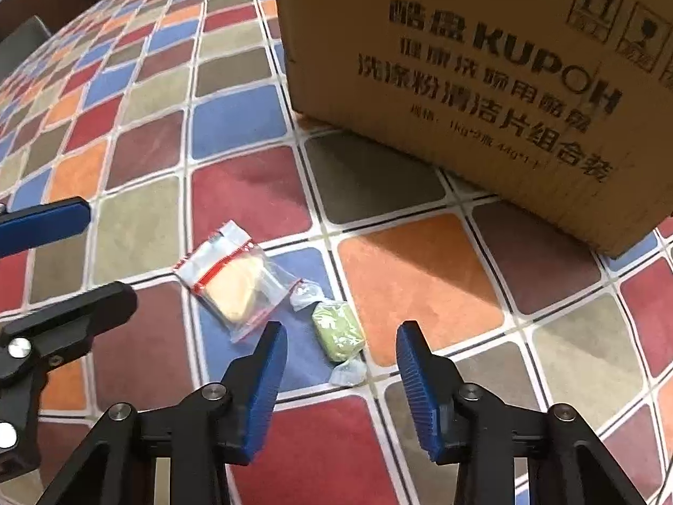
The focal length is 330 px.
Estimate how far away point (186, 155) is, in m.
0.203
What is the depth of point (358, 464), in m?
0.116
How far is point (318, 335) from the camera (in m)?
0.139
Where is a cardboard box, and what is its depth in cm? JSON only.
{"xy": [483, 35], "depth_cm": 10.2}
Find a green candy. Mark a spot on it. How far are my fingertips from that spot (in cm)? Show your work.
Where the fingertips would meet: at (344, 331), depth ~ 12.9 cm
Green candy: at (341, 336), depth ~ 13.4 cm
Forward = object depth - fingertip depth = 13.4 - 12.9 = 0.5 cm
Right of the fingertips ~ -0.1 cm
Down from the fingertips ~ 0.4 cm
Straight-line distance = sqrt(forward**2 + right**2 + down**2) = sqrt(0.5**2 + (-0.1)**2 + 0.4**2) = 0.6 cm
